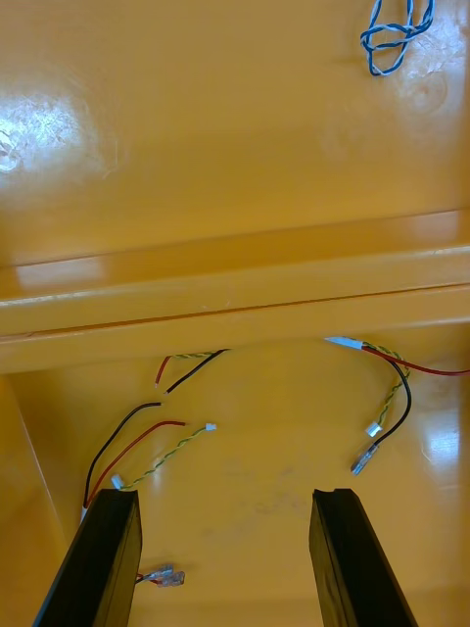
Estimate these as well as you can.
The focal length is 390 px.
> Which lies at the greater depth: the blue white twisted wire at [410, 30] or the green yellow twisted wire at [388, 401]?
green yellow twisted wire
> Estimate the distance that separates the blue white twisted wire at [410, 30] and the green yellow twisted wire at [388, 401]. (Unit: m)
0.185
